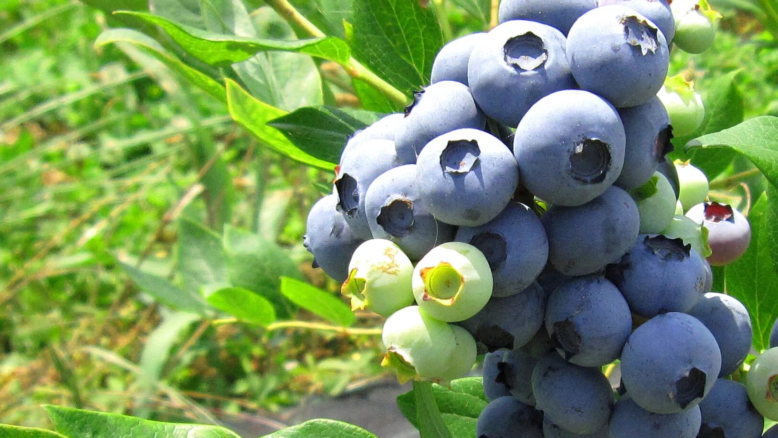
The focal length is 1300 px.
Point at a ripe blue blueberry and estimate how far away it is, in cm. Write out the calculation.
Position in the image: (569, 147)
Endpoints: (546, 201), (593, 94)
Apparent size = √((593 − 546)² + (201 − 94)²) = 117 px
Real size ≈ 1.7 cm
Depth = focal length × real size ÷ apparent size = 1300 × 1.7 ÷ 117 = 18.9 cm
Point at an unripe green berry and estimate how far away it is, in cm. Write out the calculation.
Position in the image: (453, 282)
Endpoints: (416, 302), (488, 262)
Apparent size = √((488 − 416)² + (302 − 262)²) = 82 px
Real size ≈ 1.2 cm
Depth = focal length × real size ÷ apparent size = 1300 × 1.2 ÷ 82 = 19.0 cm
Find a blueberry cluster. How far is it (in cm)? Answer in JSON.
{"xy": [576, 248], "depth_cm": 19.3}
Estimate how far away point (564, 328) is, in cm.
19.6
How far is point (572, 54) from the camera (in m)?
0.19
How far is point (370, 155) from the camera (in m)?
0.20
